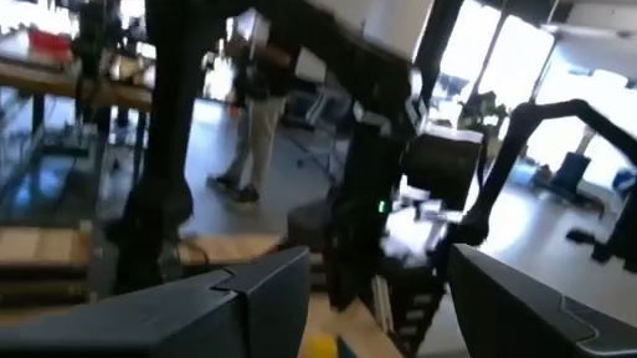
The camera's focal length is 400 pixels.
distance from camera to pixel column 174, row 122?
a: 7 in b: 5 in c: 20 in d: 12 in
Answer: c: 20 in
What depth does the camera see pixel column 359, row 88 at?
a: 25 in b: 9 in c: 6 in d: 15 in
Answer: d: 15 in
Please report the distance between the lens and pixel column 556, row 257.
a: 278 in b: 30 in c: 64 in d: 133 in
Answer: d: 133 in
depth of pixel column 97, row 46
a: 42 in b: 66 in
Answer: b: 66 in
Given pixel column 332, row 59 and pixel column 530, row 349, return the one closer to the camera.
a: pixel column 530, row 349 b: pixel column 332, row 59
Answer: a: pixel column 530, row 349
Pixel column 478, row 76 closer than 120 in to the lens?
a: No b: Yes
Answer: a: No
